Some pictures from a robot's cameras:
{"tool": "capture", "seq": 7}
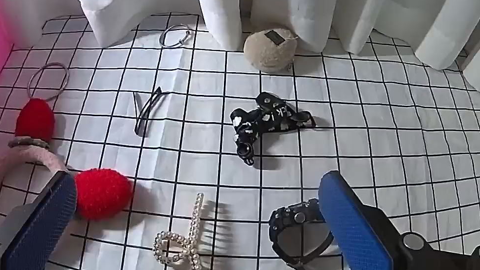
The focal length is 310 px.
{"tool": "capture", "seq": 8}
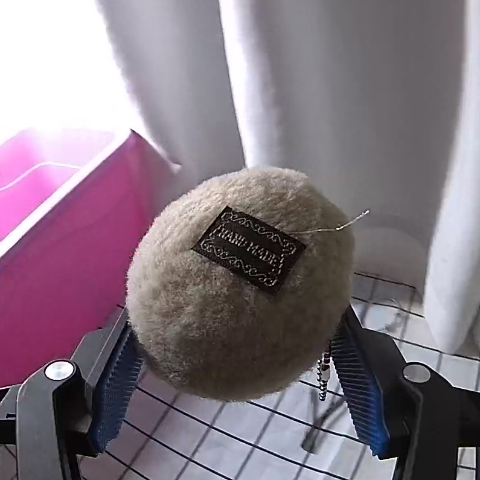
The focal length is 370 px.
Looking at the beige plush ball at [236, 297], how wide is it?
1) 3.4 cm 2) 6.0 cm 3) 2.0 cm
2
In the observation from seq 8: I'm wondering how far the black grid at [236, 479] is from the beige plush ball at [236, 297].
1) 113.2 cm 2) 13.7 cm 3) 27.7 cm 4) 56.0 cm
3
